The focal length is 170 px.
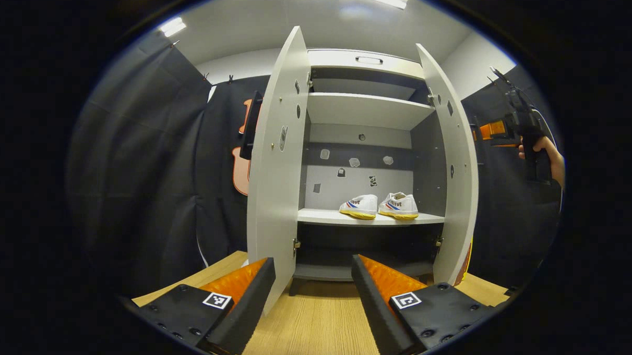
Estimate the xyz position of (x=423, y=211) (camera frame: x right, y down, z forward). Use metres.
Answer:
(0.452, 0.157, 0.583)

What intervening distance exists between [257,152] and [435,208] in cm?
61.7

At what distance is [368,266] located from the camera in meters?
0.12

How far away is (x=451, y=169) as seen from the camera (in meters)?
0.41

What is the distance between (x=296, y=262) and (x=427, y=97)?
2.913 feet

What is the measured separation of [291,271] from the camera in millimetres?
410

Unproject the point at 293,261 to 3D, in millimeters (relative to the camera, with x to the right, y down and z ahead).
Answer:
(-65, 279, 425)

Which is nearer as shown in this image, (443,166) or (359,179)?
(443,166)

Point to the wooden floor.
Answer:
(314, 326)

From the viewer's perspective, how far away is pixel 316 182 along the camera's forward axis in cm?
75.0

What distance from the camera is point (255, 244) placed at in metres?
0.20

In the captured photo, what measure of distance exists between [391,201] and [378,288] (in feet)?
1.43

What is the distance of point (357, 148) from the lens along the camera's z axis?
0.74 metres

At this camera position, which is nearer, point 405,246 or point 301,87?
point 301,87

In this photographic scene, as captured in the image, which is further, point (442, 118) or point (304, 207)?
point (304, 207)

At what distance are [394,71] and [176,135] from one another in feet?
3.69

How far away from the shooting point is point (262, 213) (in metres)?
0.22

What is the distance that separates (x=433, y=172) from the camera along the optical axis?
0.52 meters

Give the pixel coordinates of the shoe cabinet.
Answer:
(364, 110)
